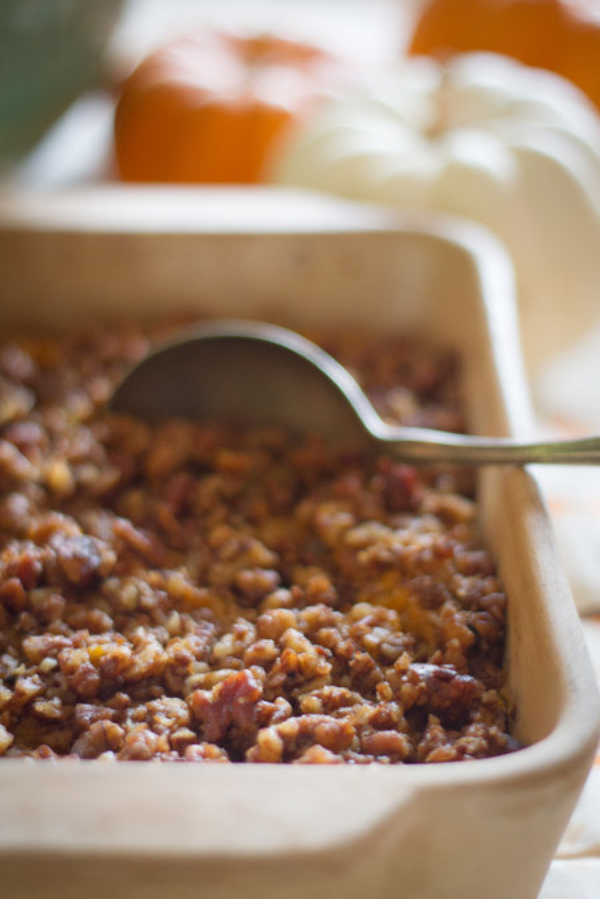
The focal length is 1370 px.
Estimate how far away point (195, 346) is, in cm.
39.7
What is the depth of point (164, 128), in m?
0.535
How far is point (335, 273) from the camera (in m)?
0.431
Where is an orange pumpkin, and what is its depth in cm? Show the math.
Position in the image: (216, 105)
Endpoints: (115, 148), (339, 60)
Span in pixels = √((339 − 115)² + (148 − 60)²) = 241 px
Actual span ≈ 9.5 cm
Depth = focal length × actual span / span in pixels = 1370 × 9.5 / 241 = 54.0 cm
